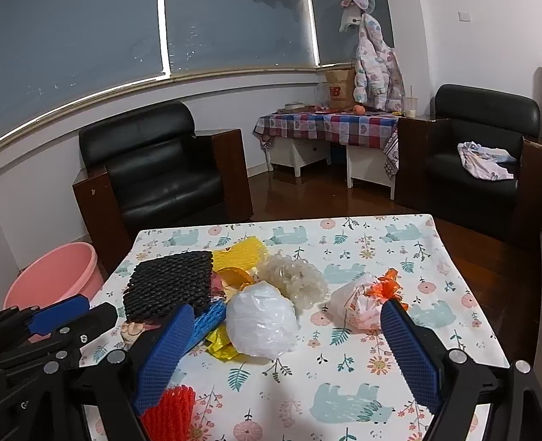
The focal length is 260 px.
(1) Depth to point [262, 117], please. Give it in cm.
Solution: Seen from the camera, point [262, 117] lies at a depth of 222.2 centimeters.
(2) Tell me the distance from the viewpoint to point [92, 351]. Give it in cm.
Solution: Measured from the camera, point [92, 351] is 22.8 centimeters away.
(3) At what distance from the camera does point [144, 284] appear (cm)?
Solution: From the lens, point [144, 284] is about 24.5 centimeters away.
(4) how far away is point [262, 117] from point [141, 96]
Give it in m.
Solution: A straight line from point [141, 96] to point [262, 117] would be 1.087 meters long.
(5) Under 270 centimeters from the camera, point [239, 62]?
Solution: Yes.
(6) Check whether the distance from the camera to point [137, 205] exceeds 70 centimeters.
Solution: Yes.
